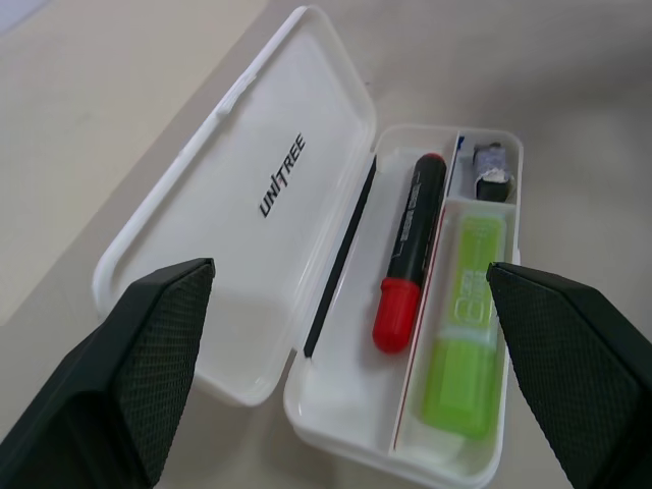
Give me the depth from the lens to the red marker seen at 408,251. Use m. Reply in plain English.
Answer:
The range from the camera to the red marker seen at 408,251 is 0.208 m.
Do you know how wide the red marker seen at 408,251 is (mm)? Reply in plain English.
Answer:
For the red marker seen at 408,251, the width is 17 mm.
